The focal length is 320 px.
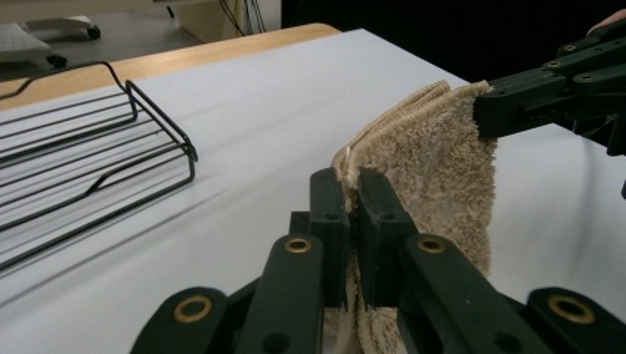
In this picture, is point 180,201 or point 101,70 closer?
point 180,201

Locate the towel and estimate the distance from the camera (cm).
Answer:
[436, 155], 14.8 cm

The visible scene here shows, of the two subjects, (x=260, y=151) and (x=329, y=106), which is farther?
(x=329, y=106)

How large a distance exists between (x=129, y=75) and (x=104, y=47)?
61.11 inches

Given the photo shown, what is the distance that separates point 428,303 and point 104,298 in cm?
21.1

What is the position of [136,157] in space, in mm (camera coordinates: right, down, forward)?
(-158, -18, 285)

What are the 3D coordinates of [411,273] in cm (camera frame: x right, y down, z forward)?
(2.0, 2.0, 6.5)

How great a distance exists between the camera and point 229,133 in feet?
1.077

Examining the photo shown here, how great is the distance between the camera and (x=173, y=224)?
242 mm

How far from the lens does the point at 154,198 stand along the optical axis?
0.839 feet

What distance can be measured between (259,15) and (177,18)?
2.199 feet

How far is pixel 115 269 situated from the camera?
21.1cm

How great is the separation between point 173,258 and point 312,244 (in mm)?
184

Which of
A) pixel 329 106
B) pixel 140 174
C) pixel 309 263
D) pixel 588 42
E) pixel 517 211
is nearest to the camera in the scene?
pixel 309 263

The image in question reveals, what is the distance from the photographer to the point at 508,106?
0.503 ft

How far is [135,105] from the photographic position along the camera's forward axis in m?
0.312

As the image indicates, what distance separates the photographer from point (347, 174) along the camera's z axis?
102 millimetres

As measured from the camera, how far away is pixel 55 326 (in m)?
0.182
